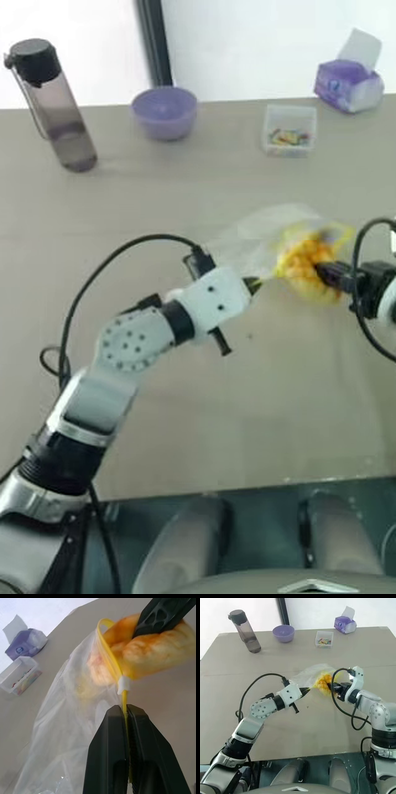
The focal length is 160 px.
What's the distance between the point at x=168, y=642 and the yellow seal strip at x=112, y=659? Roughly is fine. 4 cm
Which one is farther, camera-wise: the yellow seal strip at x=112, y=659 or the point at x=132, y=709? the yellow seal strip at x=112, y=659
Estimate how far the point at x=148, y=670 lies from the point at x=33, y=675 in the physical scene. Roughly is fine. 39 cm
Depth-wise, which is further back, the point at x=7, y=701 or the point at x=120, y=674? the point at x=7, y=701
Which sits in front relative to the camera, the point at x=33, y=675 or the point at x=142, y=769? the point at x=142, y=769
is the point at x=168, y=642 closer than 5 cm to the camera no
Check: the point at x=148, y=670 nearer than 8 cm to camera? no
